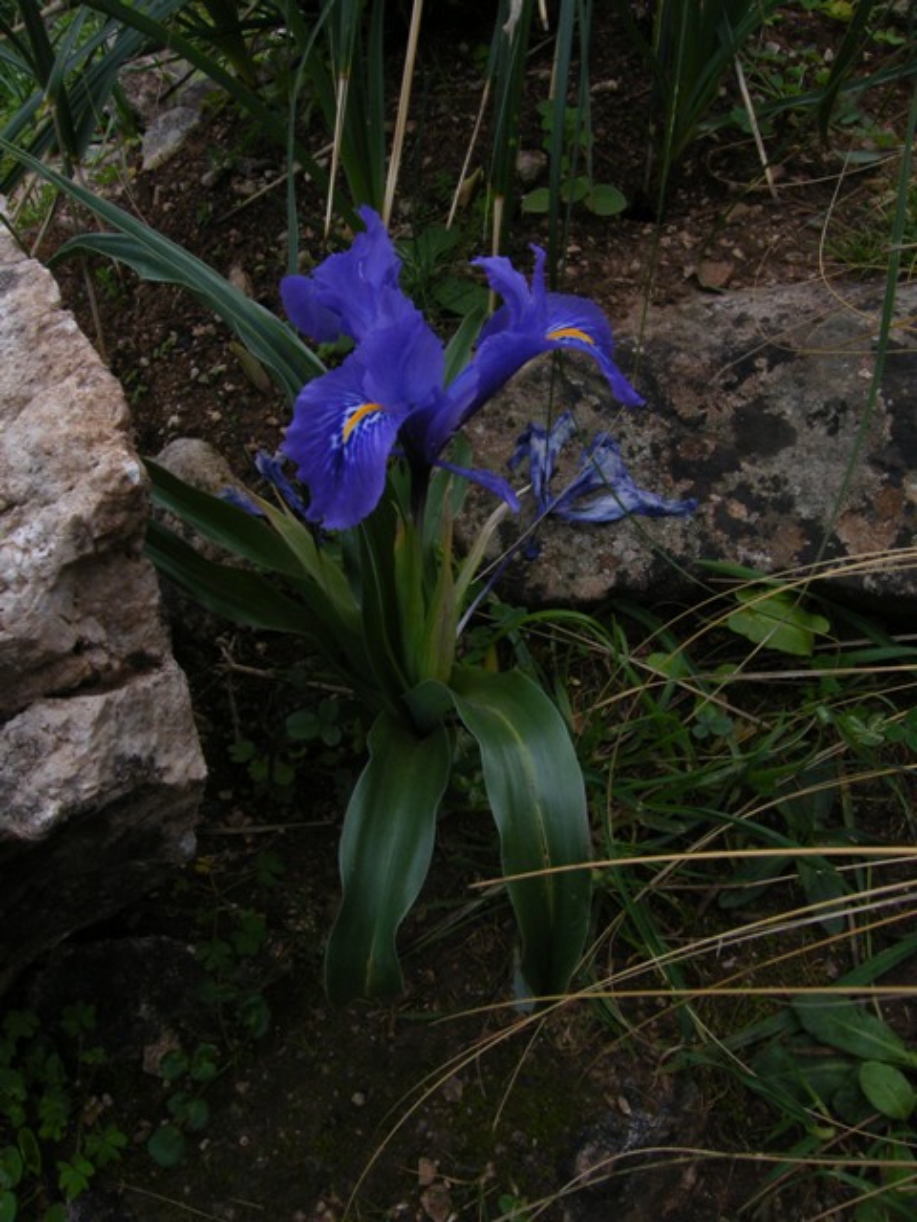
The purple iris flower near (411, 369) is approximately 9.2 centimetres in width.
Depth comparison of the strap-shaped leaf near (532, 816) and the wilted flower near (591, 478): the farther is the wilted flower.
